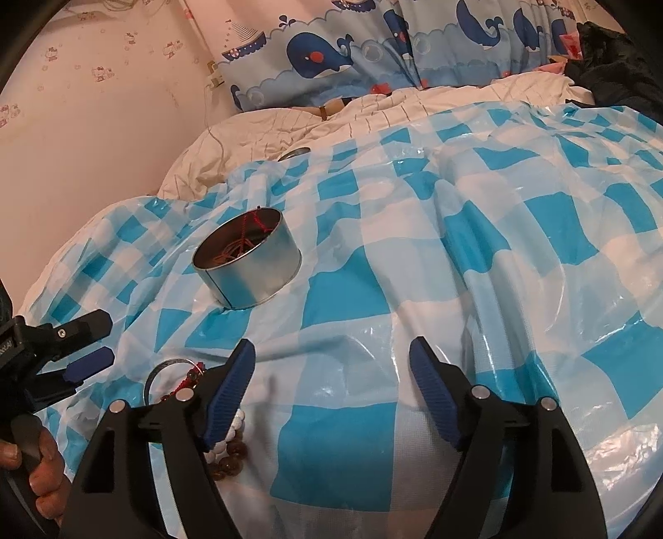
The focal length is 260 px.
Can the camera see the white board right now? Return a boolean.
False
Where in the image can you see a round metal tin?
(248, 264)
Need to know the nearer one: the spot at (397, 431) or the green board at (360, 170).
Not found
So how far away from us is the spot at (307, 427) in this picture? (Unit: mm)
114
